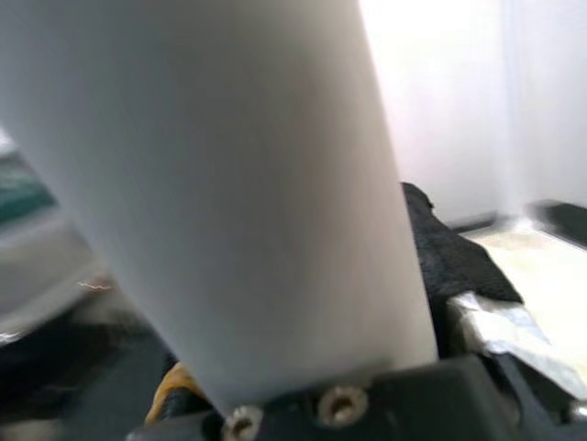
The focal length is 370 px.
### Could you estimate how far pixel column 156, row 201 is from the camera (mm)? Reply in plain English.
From the lens, pixel column 156, row 201 is about 50 millimeters away.

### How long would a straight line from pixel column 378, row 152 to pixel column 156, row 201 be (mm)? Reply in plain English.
The distance separating pixel column 378, row 152 and pixel column 156, row 201 is roughly 35 millimeters.

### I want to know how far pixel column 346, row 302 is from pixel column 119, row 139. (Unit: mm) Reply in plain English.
The estimated distance from pixel column 119, row 139 to pixel column 346, row 302 is 42 millimeters.

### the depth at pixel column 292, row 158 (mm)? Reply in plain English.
From where the picture was taken, pixel column 292, row 158 is about 51 millimeters away.

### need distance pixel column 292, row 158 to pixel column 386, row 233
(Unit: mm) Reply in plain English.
The distance from pixel column 292, row 158 to pixel column 386, row 233 is 23 millimeters.

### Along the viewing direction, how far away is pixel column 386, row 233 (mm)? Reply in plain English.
Pixel column 386, row 233 appears at a camera distance of 63 millimeters.

